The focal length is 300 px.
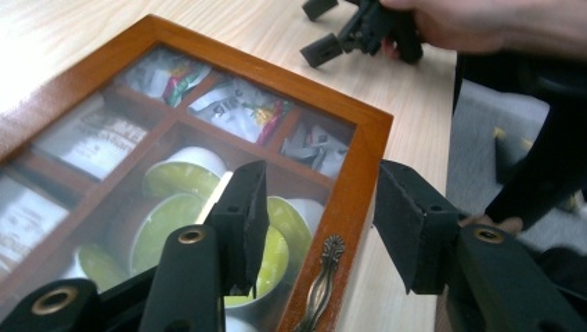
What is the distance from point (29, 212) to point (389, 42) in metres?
0.361

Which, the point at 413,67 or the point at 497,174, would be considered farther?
the point at 497,174

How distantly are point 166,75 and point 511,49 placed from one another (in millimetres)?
320

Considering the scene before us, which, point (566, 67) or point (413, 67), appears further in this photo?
point (413, 67)

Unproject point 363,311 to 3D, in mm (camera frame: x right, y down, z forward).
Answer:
(45, 95, 195)

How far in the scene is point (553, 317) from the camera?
0.047 meters

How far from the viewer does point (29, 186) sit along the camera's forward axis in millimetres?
158

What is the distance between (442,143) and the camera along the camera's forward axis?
0.303m

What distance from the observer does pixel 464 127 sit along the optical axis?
138.2cm

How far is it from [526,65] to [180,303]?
38.0cm

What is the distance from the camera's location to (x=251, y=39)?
338 mm

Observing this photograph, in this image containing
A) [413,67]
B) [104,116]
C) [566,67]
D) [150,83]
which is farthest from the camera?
[413,67]

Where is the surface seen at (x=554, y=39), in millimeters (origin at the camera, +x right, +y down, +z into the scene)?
(236, -115, 271)

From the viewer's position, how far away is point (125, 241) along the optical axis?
0.486 ft

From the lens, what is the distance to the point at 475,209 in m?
1.121

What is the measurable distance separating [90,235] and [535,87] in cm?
37.8

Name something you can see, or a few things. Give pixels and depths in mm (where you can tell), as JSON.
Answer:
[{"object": "lid", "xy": [104, 139], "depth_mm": 182}, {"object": "brass latch", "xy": [323, 275]}]

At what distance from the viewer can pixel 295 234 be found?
0.167m
